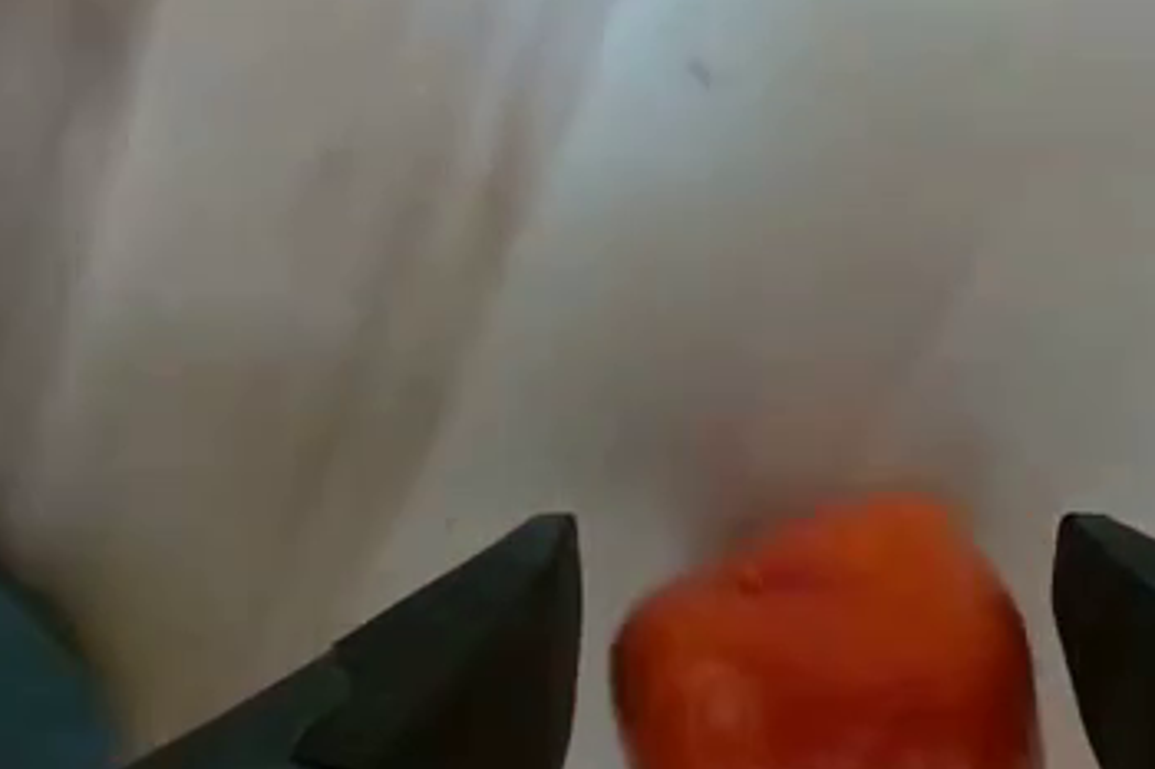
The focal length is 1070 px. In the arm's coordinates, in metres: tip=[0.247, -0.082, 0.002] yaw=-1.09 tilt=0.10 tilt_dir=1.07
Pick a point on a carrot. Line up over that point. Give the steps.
Carrot: pixel (823, 665)
Where the gripper would land: (818, 570)
Gap right in the picture ≈ 0.000 m
Gap up in the picture ≈ -0.004 m
Picture right, in the arm's axes = (cos(yaw), sin(yaw)) = (cos(-1.09), sin(-1.09)) = (0.462, -0.887)
Picture up, in the arm's axes = (-sin(yaw), cos(yaw)) = (0.887, 0.462)
Move = gap right · picture right + gap up · picture up = 0.000 · (0.462, -0.887) + (-0.004) · (0.887, 0.462) = (-0.004, -0.002) m
Goal = tip + move = (0.247, -0.082) + (-0.004, -0.002) = (0.243, -0.084) m
Length of the move = √((-0.004)² + (-0.002)²) = 0.004 m
Lined up to begin with (within 0.02 m)? 0.004 < 0.02, so yes
